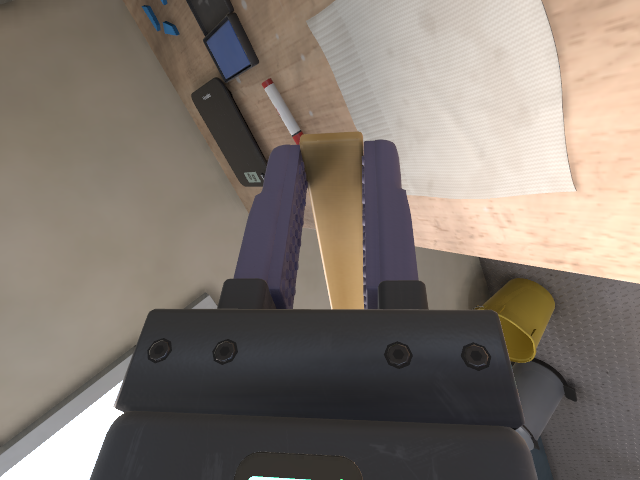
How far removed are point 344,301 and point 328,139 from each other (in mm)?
102

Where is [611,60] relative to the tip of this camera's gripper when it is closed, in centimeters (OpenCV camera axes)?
(19.5, -9.7, 12.9)

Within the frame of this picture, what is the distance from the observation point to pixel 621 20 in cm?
24.1

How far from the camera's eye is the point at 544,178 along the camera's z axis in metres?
0.340

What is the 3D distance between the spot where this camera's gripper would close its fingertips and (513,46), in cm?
25.6

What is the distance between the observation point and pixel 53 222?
0.805 meters

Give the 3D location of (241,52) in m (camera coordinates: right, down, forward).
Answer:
(-0.116, -0.277, 0.551)

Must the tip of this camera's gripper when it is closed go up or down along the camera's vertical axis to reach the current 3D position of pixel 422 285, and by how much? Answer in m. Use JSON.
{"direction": "down", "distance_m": 0.037}

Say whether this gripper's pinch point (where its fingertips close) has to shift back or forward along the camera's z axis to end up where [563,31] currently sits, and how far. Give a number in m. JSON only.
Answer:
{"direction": "forward", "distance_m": 0.139}

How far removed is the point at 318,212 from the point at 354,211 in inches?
0.53

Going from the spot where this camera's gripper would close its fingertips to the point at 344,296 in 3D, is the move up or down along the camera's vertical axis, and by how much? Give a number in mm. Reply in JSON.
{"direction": "down", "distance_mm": 56}

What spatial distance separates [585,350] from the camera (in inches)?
63.18

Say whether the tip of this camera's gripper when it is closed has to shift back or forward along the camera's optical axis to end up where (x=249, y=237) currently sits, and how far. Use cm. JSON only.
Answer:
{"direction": "back", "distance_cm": 2.9}

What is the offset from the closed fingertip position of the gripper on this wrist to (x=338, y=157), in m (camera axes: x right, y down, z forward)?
(0.001, 0.000, -0.008)

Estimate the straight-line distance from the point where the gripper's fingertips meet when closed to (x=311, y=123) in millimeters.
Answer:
450

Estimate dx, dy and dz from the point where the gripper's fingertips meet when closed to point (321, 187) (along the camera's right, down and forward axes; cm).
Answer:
(-0.4, 0.8, 0.3)

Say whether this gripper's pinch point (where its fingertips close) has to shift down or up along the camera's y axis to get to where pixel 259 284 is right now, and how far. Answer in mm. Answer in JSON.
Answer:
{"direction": "down", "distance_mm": 37}

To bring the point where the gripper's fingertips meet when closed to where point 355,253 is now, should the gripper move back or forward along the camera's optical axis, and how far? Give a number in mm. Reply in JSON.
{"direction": "forward", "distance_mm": 33}

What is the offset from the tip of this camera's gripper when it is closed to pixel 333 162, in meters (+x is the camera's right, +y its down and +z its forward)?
(0.000, 0.002, -0.006)
